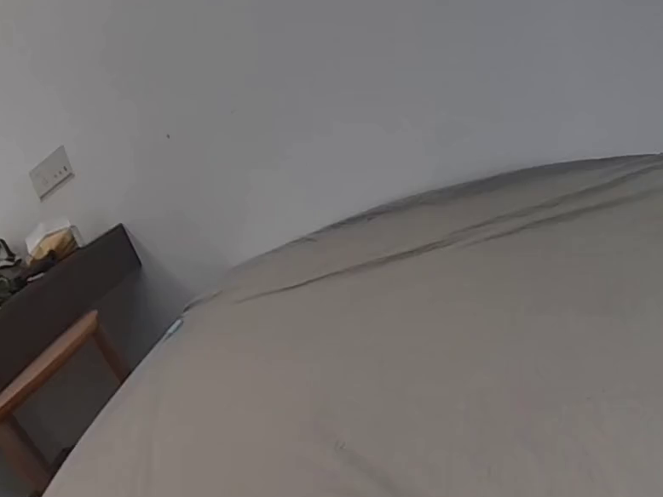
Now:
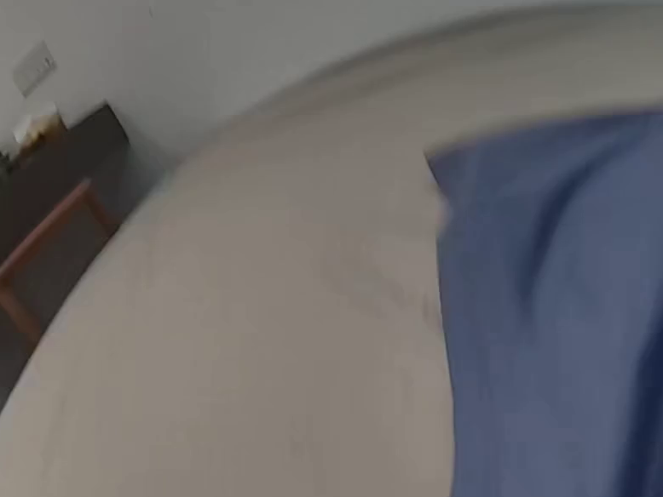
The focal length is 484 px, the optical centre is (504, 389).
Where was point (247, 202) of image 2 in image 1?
[254, 406]
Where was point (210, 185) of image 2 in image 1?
[216, 360]
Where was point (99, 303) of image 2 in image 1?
[97, 488]
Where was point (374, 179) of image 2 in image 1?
[393, 419]
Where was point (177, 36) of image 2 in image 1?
[193, 166]
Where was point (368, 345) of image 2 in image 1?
out of view
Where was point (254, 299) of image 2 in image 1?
out of view
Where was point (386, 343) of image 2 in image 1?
out of view
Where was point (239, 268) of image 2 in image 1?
out of view
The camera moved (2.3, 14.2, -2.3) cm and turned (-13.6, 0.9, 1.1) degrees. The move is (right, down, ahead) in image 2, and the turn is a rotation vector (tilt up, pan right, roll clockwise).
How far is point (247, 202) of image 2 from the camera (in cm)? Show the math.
Same point in image 1: (254, 406)
Lens distortion: too large to triangulate
Estimated depth ≈ 53.6 cm
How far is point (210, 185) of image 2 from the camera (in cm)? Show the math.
Same point in image 1: (216, 360)
Lens distortion: too large to triangulate
Estimated depth ≈ 65.0 cm
